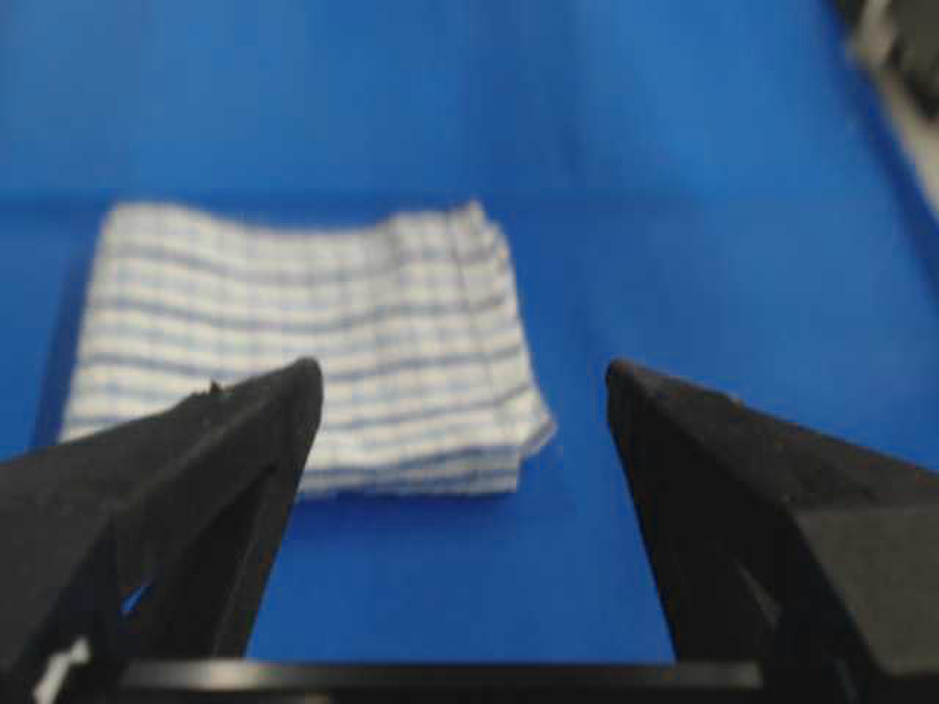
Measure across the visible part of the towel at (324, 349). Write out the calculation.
Physical size ≈ 18.0 cm
Edge pixels: (78, 349), (527, 349)
Apparent size = 527 − 78 = 449 px
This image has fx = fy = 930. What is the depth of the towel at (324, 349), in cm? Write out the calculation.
Distance from the camera = focal length × physical size / apparent size = 930 × 18.0 / 449 = 37.3 cm
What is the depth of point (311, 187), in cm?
45.2
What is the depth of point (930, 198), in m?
0.48
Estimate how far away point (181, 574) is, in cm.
13.1
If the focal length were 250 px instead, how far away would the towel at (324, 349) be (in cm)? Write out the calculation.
Distance from the camera = focal length × physical size / apparent size = 250 × 18.0 / 449 = 10.0 cm
